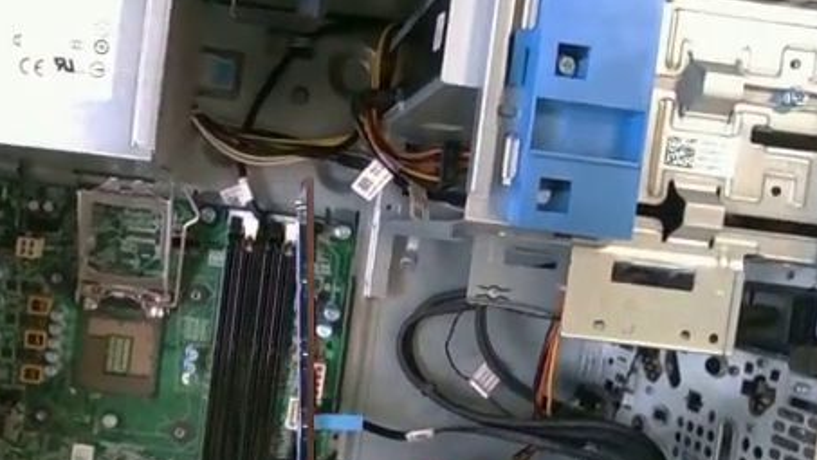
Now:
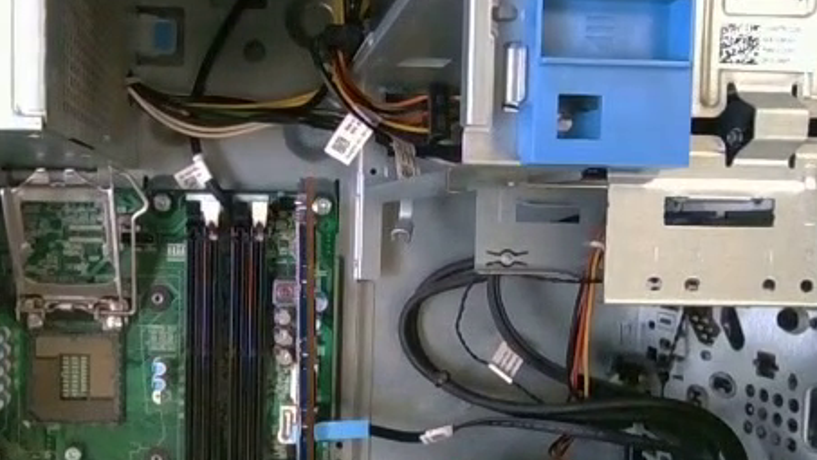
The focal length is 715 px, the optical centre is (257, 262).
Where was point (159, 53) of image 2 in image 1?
[217, 87]
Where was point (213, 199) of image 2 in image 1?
[252, 216]
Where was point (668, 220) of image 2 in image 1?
[614, 278]
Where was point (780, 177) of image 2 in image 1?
[701, 254]
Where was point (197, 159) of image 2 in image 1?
[242, 182]
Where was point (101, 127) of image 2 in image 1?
[174, 151]
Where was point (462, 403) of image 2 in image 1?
[444, 410]
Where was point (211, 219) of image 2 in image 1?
[250, 233]
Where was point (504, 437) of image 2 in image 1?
[475, 442]
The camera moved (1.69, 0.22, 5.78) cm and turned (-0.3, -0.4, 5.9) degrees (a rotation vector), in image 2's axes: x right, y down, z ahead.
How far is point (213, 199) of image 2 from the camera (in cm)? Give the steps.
Match in image 1: (252, 216)
Lens distortion: small
With the camera's turn undone = (252, 216) rotated by (0.3, 0.4, -5.9) degrees = (252, 213)
Parallax in x = 252 - 213 = 39 px
Pixels from centre = 252 - 257 = -5 px
Depth = (focal length × move right - pixels from centre × move ahead) / parallax = (715 × 1.69 - (-5) × 5.78) / 39 = (1208.35 - (-28.9)) / 39 = 1237.25 / 39 = 31.7 cm
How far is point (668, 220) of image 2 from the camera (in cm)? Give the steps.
Match in image 1: (614, 278)
Lens distortion: small
With the camera's turn undone = (614, 278) rotated by (0.3, 0.4, -5.9) degrees = (620, 237)
Parallax in x = 620 - 668 = -48 px
Pixels from centre = 620 - 257 = 363 px
Depth = (focal length × move right - pixels from centre × move ahead) / parallax = (715 × 1.69 - 363 × 5.78) / (-48) = (1208.35 - 2098.14) / (-48) = -889.79 / (-48) = 18.5 cm
